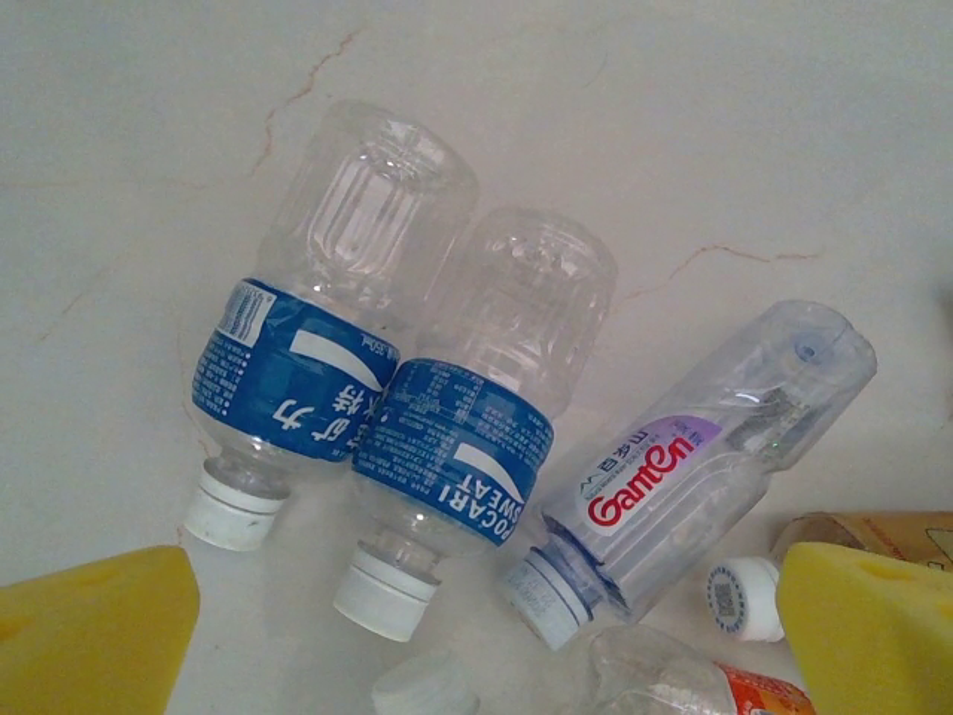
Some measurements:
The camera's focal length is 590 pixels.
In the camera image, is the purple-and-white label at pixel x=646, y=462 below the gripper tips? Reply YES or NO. NO.
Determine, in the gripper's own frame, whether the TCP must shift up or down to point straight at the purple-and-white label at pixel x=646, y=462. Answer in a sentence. To aim directly at the purple-and-white label at pixel x=646, y=462, the end effector must shift, in its own frame, down.
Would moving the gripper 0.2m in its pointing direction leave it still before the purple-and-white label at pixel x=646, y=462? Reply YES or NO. NO
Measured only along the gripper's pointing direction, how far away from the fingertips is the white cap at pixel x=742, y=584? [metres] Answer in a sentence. For the fingertips to be even with the white cap at pixel x=742, y=584, the arm must advance 0.089m.
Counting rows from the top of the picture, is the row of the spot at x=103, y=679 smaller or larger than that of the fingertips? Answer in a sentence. The row number is larger for the spot at x=103, y=679.
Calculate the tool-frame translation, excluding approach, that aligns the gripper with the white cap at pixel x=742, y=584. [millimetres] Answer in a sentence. The in-plane displacement from the gripper axis to the white cap at pixel x=742, y=584 amounts to 96mm to the right and 97mm down.
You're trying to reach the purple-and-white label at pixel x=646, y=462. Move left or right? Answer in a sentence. To bring the tool in line with the purple-and-white label at pixel x=646, y=462, nudge it right.
